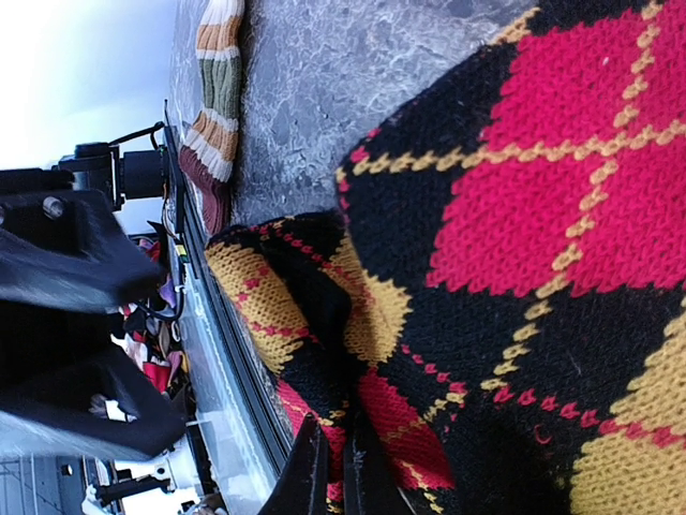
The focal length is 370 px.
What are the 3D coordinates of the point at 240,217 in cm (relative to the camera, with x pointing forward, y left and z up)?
(18.0, 4.6, 2.0)

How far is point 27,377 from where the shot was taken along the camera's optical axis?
0.090 metres

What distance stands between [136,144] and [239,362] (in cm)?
41.9

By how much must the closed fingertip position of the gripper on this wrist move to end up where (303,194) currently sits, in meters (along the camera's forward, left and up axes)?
(0.021, 0.010, 0.072)

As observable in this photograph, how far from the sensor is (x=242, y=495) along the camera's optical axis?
320 mm

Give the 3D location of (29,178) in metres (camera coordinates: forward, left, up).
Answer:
(0.104, 0.116, 0.030)

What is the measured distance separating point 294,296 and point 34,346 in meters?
0.100

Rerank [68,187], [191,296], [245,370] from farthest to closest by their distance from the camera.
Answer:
[191,296] → [245,370] → [68,187]

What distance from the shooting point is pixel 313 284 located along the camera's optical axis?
86 millimetres

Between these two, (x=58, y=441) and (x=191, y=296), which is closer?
(x=58, y=441)

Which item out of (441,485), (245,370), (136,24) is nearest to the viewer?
(441,485)

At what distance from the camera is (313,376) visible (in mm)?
78

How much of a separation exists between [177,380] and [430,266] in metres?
0.635

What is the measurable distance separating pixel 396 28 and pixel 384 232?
4.8 cm

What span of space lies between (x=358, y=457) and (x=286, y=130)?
10.3 cm

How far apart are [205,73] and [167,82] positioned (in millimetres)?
448

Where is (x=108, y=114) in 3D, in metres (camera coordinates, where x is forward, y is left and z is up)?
(0.528, 0.393, 0.250)

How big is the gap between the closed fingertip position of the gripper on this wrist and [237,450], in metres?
0.235

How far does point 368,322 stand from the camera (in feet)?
0.259

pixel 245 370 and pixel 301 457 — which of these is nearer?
pixel 301 457

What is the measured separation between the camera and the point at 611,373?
0.033 metres

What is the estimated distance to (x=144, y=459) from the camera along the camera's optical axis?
0.069 meters

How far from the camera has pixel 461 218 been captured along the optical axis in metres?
0.045

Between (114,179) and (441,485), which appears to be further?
(114,179)

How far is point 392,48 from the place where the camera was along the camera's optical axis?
0.070 m

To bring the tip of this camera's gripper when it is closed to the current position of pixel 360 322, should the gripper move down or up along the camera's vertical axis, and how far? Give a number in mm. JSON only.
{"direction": "up", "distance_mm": 37}

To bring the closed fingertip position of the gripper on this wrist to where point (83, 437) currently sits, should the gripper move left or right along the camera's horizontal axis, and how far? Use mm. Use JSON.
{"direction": "left", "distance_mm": 62}
